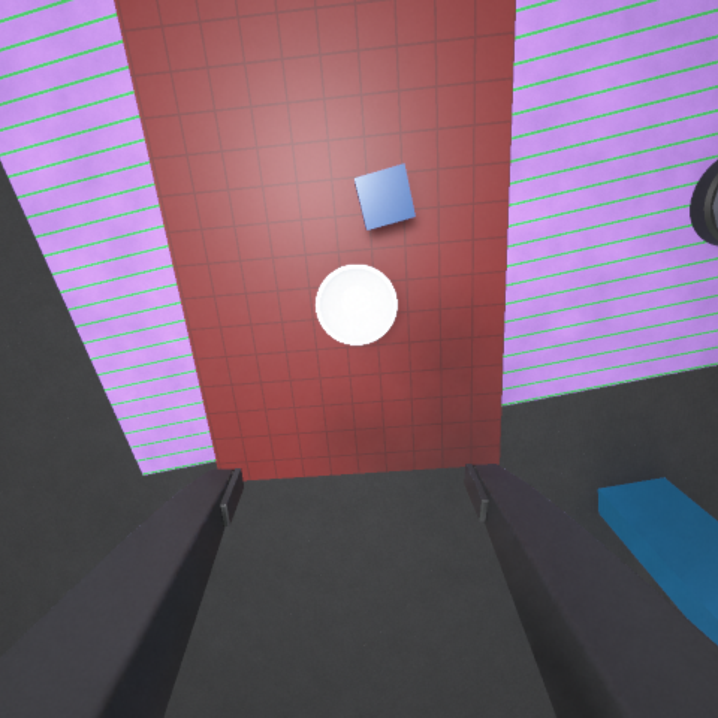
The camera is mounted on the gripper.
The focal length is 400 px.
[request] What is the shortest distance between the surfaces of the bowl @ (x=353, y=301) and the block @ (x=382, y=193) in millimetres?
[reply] 32
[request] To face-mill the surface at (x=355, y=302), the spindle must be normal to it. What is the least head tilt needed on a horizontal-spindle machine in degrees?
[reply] 90
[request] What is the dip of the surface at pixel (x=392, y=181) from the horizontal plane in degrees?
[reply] 0
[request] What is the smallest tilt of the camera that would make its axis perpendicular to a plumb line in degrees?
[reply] 72
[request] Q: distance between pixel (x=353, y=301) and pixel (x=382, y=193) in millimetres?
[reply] 113
